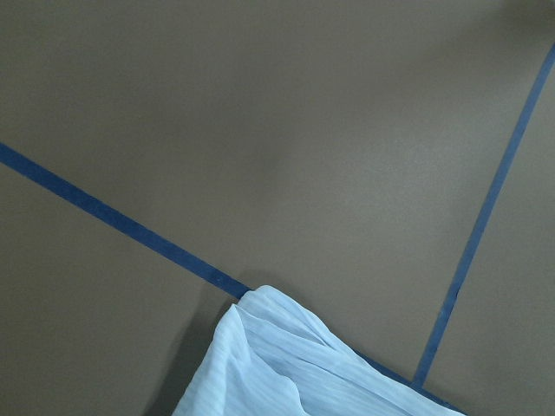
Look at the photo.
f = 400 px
1. Estimate how far from the lens the point at 212,181 is. In centimeters, please.
27.2 cm
2. Could you check which is nearer to the camera, the point at 517,30 or the point at 44,191?
the point at 44,191
3. Camera distance of the point at 286,99 (centimeters)?
29.4 cm
4. How far off is the point at 473,248 from whoever took this picture (centimeters)?
32.2 cm
5. How far is the point at 408,191 located from the point at 517,30 (centimeters)?
19.2 cm
6. If I'm looking through this camera, how far away is the point at 369,42 (centimeters)?
31.8 cm
7. Please report the distance between the lens and the point at 408,191. In centimeters, please.
31.2 cm
8. Work out how far the point at 212,181 is from the point at 44,191. In centimeters, please.
10.2 cm
